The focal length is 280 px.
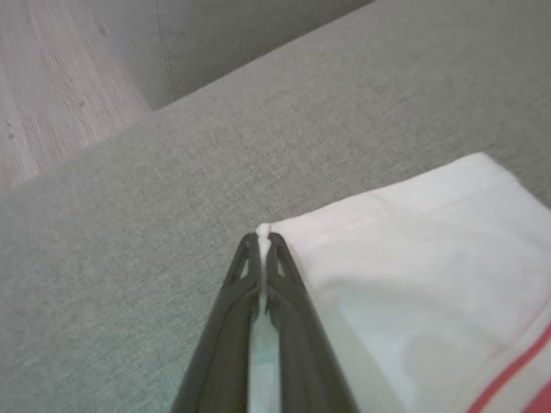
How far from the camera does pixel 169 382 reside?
4.25 inches

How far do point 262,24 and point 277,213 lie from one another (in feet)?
0.77

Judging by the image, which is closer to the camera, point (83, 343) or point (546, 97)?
point (83, 343)

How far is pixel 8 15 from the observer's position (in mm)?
632

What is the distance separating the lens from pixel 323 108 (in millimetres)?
156

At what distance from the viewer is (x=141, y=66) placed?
30.3 centimetres

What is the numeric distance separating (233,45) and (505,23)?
21.8 cm

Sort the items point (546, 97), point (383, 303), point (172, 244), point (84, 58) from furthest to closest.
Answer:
point (84, 58), point (546, 97), point (172, 244), point (383, 303)

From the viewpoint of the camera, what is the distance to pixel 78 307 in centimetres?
12.0

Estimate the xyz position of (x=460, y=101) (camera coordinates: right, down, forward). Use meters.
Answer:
(0.097, -0.055, 0.152)

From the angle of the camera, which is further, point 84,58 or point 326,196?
point 84,58

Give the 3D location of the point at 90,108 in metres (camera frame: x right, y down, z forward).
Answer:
(-0.388, -0.207, 0.569)

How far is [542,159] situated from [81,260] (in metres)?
0.23

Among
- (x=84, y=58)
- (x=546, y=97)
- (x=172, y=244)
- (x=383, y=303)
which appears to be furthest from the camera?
(x=84, y=58)

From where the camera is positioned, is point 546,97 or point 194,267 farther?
point 546,97

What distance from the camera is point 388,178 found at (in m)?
0.14

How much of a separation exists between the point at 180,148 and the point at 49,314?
10.2 centimetres

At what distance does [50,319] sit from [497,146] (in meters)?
0.23

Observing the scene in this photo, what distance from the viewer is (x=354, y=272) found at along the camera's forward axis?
112mm

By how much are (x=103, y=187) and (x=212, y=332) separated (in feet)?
0.40

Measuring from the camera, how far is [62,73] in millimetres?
589

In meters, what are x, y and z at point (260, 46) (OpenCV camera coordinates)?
(-0.016, -0.167, 0.296)

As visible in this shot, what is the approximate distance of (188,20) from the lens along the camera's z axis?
254 mm
